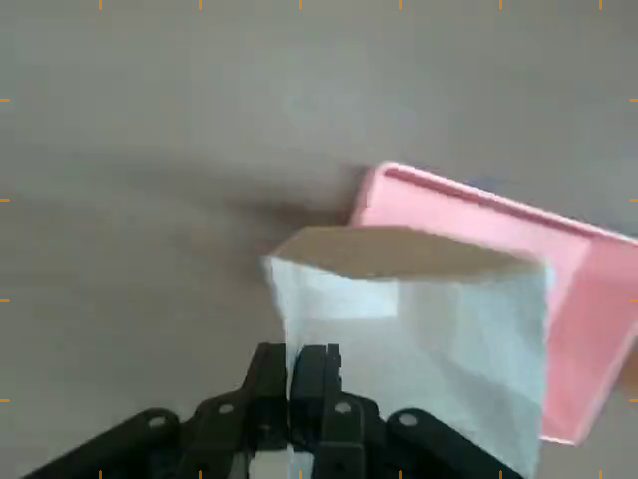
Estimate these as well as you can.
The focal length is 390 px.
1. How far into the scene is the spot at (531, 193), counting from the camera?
464 millimeters
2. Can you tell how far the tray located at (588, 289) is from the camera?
465 millimeters
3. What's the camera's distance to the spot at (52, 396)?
499 millimeters
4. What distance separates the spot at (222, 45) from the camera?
402 millimeters
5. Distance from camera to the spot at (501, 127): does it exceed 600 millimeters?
no
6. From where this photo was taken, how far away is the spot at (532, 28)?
414 millimeters
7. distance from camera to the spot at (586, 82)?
433 millimeters
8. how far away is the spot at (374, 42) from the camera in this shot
409 millimeters
